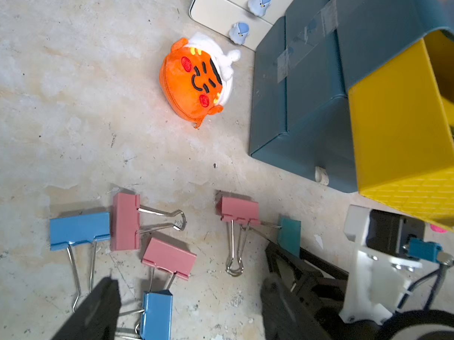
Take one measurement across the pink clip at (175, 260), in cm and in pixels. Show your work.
Actual size ≈ 5.0 cm
Edges: (146, 249), (192, 267)
Size in the image = √((192 - 146)² + (267 - 249)²) = 49 px
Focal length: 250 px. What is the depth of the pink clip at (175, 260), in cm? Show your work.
Distance from the camera = focal length · actual size / size in the image = 250 · 5.0 / 49 = 25.5 cm
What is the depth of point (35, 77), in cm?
28.1
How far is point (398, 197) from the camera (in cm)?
17.8
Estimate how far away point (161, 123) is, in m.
0.319
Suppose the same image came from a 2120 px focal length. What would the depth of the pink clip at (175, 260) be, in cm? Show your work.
Distance from the camera = focal length · actual size / size in the image = 2120 · 5.0 / 49 = 216.3 cm
